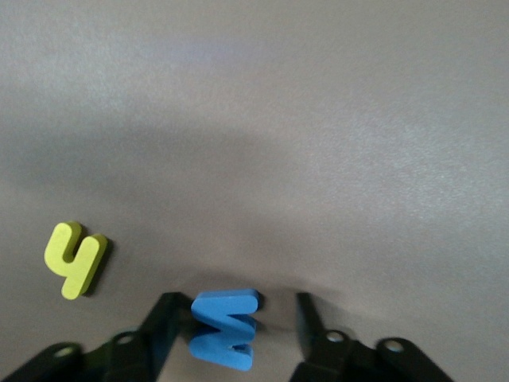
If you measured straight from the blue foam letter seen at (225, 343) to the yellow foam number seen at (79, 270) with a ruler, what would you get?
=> I get 7.8 cm.
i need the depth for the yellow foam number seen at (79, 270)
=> It's about 14.4 cm away.
